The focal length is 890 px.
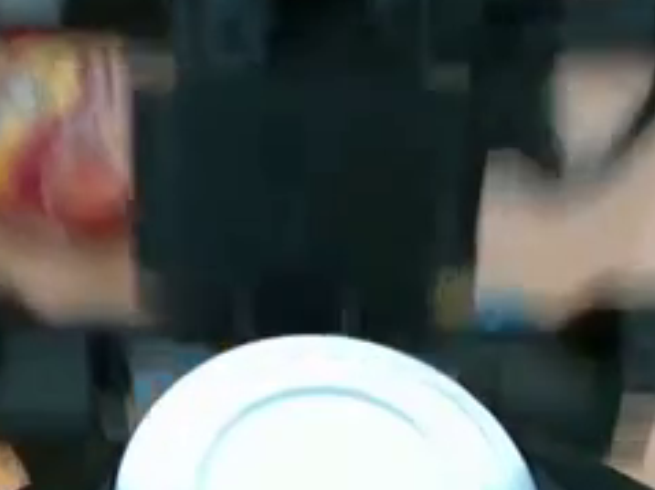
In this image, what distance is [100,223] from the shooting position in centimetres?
38.6

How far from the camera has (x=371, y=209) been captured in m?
0.130

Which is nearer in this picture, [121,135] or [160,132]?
[160,132]

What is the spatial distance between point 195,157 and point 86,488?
5.9 centimetres

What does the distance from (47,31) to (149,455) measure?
19.32 inches

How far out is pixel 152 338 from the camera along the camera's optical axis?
171mm

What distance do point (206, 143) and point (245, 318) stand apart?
2.8 cm

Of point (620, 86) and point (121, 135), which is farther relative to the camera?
point (620, 86)

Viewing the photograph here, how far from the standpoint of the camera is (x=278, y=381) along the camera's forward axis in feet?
0.312

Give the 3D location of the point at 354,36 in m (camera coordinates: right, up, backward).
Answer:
(0.004, 0.039, -0.171)

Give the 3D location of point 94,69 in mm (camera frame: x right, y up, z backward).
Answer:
(-115, 85, -429)

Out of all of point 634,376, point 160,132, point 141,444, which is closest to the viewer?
point 141,444

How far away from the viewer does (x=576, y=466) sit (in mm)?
95

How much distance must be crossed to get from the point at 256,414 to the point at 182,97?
0.179 ft

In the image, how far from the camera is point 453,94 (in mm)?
124

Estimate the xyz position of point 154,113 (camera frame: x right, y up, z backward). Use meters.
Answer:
(-0.026, 0.019, -0.131)

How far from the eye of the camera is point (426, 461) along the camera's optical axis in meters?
0.091

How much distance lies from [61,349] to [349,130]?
0.078 m

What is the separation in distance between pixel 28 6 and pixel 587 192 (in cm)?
33.6

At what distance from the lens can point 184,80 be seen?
0.129 metres

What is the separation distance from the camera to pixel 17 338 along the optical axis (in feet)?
0.557

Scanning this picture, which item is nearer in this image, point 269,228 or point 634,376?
point 269,228

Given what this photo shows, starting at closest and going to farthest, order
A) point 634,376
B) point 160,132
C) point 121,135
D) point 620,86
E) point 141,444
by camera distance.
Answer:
point 141,444 → point 160,132 → point 634,376 → point 121,135 → point 620,86
